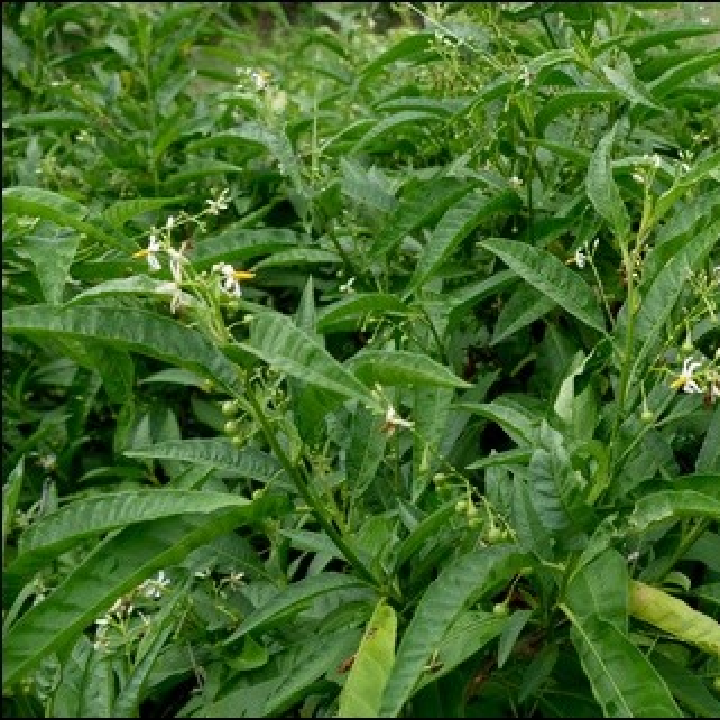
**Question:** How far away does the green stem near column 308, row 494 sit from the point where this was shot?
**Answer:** 91.1 cm.

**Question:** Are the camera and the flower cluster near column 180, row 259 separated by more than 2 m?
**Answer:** no

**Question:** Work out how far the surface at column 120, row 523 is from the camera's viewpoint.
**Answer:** Estimated at 88.2 cm.

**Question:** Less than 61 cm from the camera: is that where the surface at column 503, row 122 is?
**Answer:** no

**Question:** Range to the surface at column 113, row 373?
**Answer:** The depth is 102.2 cm.

